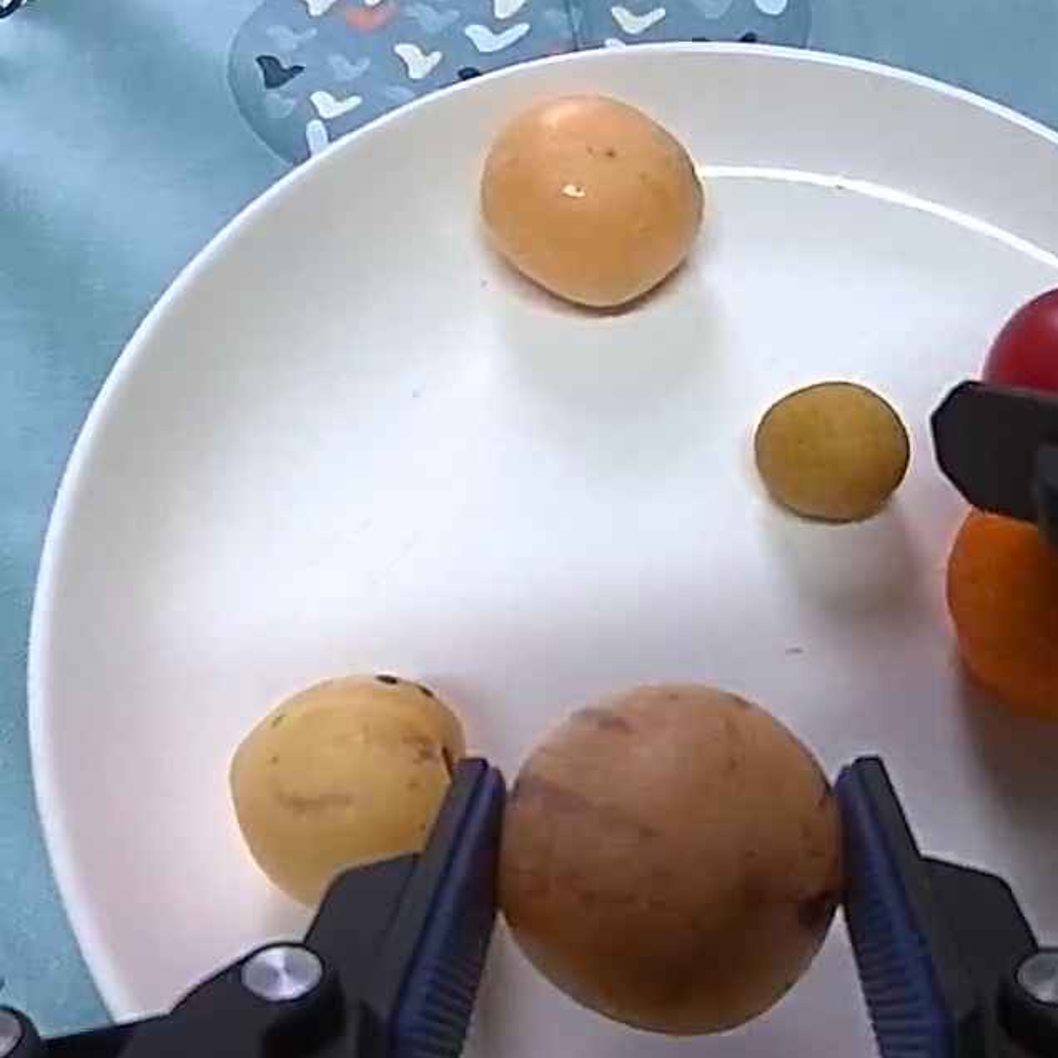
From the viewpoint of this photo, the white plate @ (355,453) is 19 centimeters away.
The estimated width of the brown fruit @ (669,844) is 4 centimeters.
